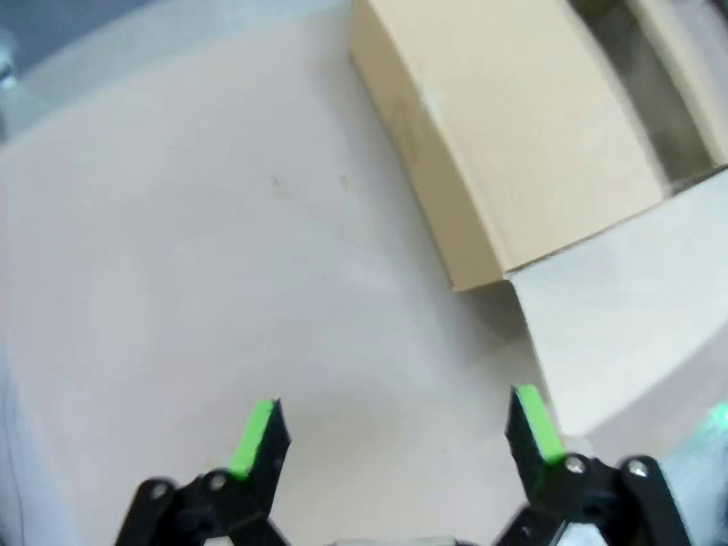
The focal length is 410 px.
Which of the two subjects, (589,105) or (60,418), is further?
(60,418)

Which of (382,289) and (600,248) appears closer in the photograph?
(600,248)

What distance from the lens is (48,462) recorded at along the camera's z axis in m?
0.28

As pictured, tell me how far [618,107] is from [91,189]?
1.492ft

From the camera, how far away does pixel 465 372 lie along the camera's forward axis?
347 mm

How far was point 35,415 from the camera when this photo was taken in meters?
0.29

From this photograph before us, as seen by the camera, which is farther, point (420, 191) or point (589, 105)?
point (420, 191)

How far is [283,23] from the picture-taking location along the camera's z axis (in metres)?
0.36

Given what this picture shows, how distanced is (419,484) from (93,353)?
0.31 metres

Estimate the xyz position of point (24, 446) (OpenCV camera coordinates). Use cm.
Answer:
(-33.6, 16.5, 28.2)

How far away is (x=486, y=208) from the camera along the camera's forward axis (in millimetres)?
248

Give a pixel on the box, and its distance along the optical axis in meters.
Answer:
(511, 137), 0.242 meters

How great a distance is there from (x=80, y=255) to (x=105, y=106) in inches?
6.00

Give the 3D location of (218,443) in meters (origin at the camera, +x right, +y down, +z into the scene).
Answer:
(-0.122, 0.137, 0.313)

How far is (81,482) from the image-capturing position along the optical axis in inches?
11.34

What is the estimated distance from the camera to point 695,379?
0.39 m

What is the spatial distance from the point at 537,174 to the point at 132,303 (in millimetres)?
329

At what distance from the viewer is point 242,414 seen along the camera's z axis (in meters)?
0.32
